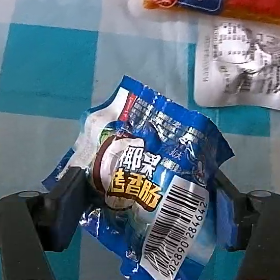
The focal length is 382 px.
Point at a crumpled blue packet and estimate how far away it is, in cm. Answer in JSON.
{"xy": [148, 184], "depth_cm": 12.9}
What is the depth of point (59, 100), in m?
0.21
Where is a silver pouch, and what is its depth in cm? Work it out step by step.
Pixel: (258, 72)
Edges: (260, 107), (264, 28)
Apparent size = sqrt((264 - 260)^2 + (107 - 28)^2) = 79 px
True size ≈ 5.0 cm
Depth = focal length * true size / apparent size = 382 * 5.0 / 79 = 24.2 cm
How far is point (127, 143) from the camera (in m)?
0.14
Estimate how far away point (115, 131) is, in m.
0.14
